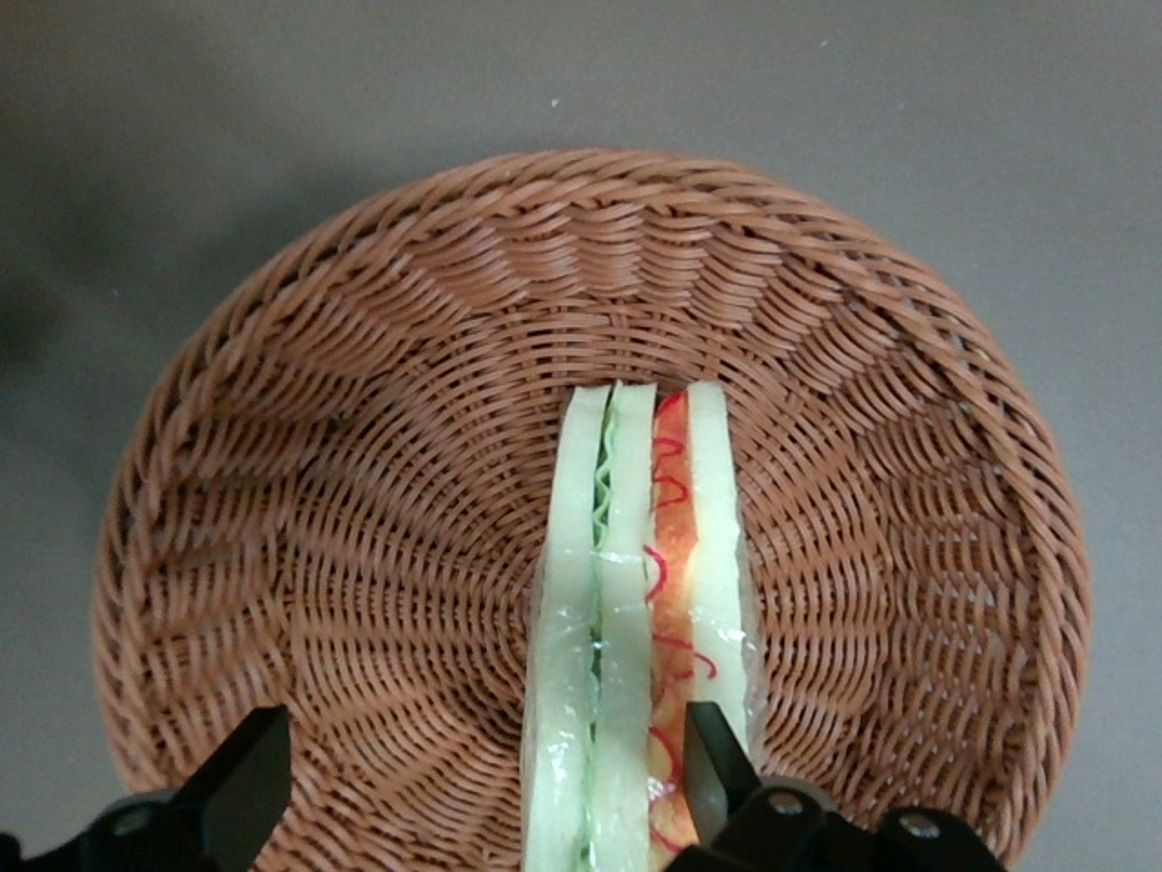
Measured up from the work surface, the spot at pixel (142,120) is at 0.0 in.
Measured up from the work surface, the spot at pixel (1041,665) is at 2.3 in.
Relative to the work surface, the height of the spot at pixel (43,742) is 0.0 in.
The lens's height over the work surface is 9.8 in.
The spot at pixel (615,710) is 4.1 in above the work surface.
